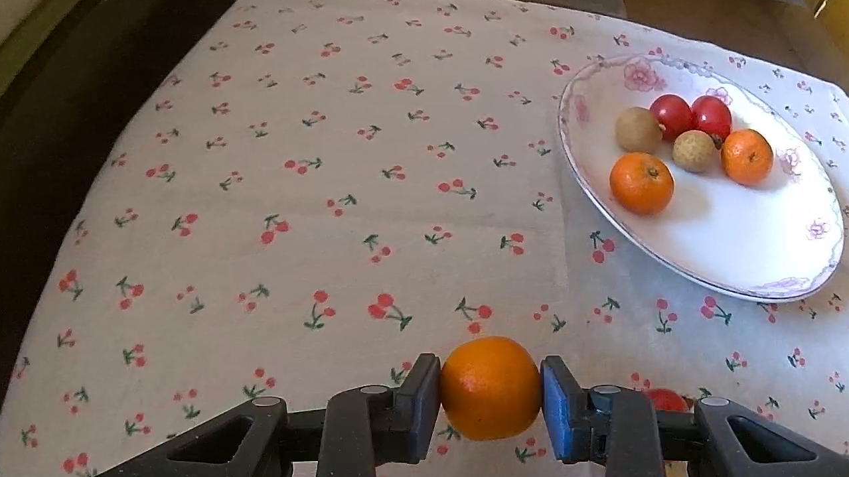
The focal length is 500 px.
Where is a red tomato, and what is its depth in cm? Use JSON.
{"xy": [670, 111], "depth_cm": 28.2}
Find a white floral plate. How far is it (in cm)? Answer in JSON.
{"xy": [769, 240], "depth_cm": 26.4}
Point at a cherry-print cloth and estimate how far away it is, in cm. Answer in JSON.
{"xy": [346, 190], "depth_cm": 23.9}
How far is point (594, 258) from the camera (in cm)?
24.4
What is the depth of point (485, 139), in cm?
27.9
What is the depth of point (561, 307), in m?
0.226
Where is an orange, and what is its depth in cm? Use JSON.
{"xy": [640, 180], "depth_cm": 24.2}
